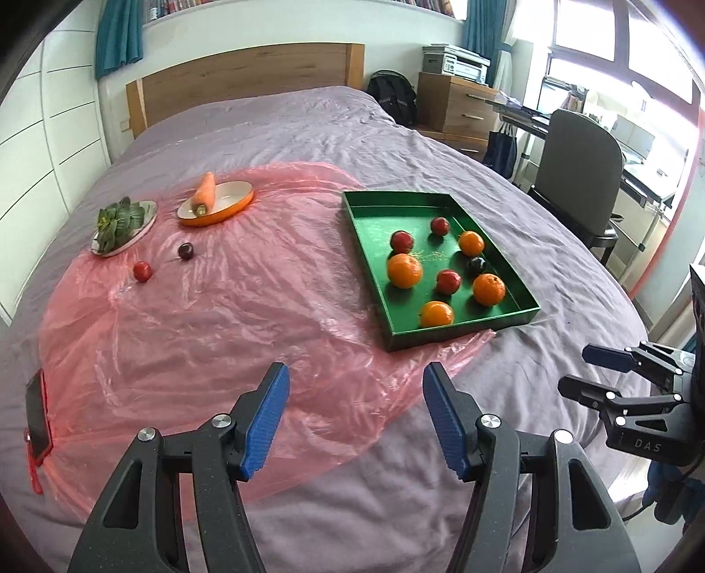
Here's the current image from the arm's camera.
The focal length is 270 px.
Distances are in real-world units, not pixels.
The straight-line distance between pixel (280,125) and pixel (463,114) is 1246 mm.
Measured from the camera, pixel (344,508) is 174 mm away.
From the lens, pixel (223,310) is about 303 mm away.
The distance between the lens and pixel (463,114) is 1394 mm.
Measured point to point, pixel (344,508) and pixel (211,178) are 642 mm apart.
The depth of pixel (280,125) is 930 mm.
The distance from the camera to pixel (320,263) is 352 mm.
